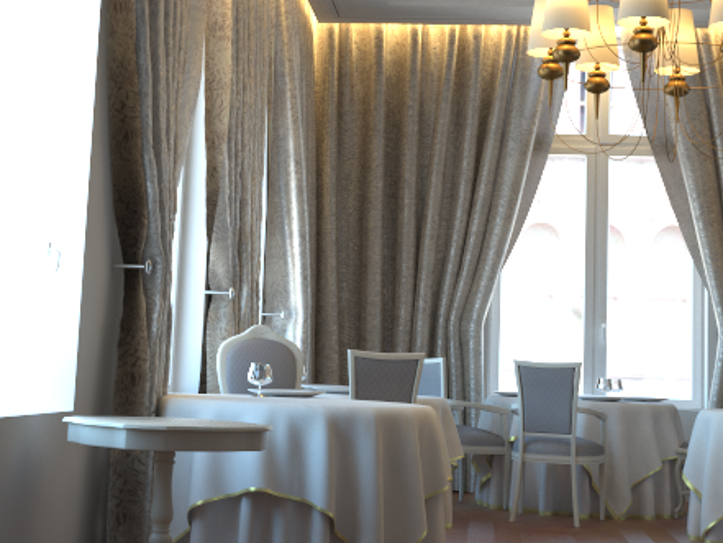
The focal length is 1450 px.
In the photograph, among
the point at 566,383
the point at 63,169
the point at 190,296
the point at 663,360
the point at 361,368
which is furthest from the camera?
the point at 663,360

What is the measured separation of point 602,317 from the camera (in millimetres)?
12986

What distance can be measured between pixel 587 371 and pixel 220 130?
17.1ft

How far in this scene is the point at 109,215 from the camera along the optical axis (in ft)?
22.5

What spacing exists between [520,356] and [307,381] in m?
8.31

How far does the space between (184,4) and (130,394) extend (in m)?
2.09

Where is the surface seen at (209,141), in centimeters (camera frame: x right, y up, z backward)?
(-95, 81, -903)

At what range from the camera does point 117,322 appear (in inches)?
280

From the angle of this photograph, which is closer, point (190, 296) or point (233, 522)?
point (233, 522)

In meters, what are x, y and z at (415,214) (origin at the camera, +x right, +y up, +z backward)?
(0.47, 0.51, -12.73)

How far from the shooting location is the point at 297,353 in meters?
8.55

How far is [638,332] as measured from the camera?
19319 millimetres

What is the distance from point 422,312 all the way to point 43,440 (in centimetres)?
683

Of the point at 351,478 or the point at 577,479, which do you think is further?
the point at 577,479

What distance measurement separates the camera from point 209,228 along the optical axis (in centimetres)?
920

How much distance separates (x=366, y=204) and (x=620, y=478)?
11.1 ft

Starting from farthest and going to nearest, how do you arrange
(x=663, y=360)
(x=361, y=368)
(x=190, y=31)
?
(x=663, y=360) > (x=361, y=368) > (x=190, y=31)

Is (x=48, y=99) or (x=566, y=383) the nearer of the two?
(x=48, y=99)

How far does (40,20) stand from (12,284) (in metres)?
1.21

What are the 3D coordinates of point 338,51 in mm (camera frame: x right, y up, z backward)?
(-208, 1992, -13074)

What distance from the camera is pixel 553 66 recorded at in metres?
7.95

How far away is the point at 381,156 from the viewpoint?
12.8 metres

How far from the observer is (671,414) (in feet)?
36.9
